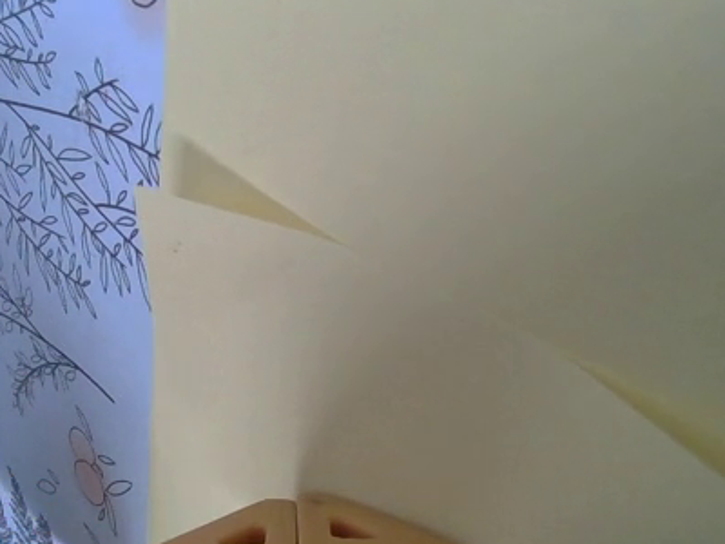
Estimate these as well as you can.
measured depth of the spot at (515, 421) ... 6.8 cm
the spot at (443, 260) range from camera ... 7.0 cm
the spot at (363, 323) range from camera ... 7.7 cm
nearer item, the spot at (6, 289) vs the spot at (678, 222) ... The spot at (678, 222)
